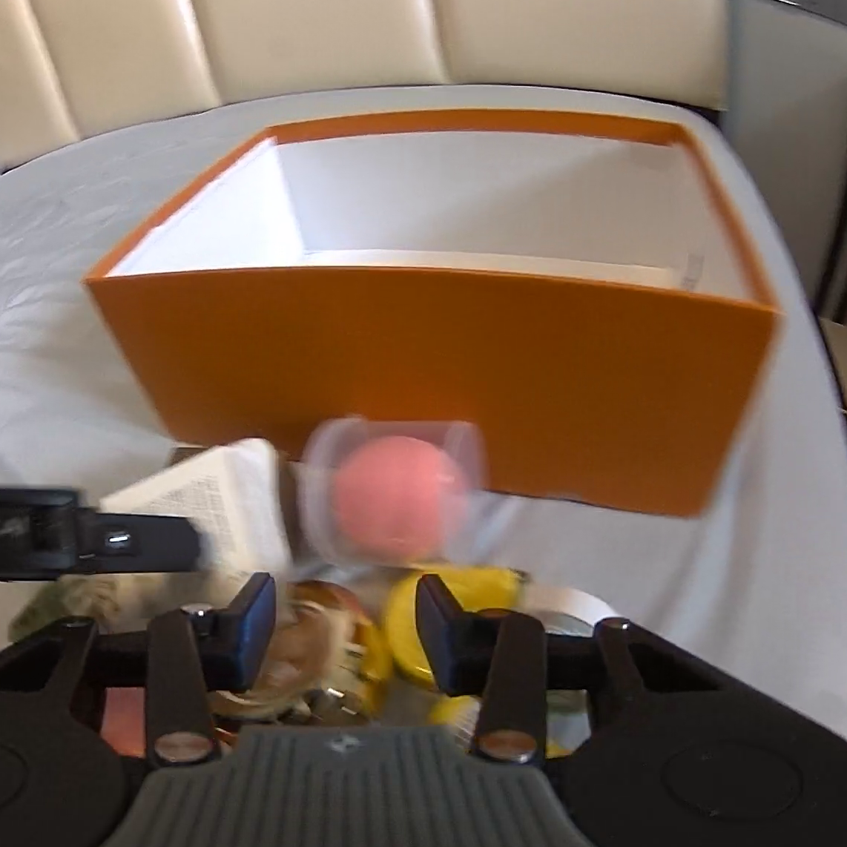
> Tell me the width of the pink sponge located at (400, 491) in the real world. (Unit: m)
A gripper closing on the pink sponge located at (400, 491) needs an opening of about 0.051 m.
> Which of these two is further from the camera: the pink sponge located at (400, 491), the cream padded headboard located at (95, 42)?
Of the pink sponge located at (400, 491) and the cream padded headboard located at (95, 42), the more distant from the viewpoint is the cream padded headboard.
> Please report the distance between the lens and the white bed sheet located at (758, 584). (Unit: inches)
Seen from the camera, the white bed sheet located at (758, 584) lies at a depth of 7.6 in.
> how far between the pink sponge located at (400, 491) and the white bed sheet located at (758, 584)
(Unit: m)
The Euclidean distance from the pink sponge located at (400, 491) to the white bed sheet located at (758, 584) measures 0.167 m.
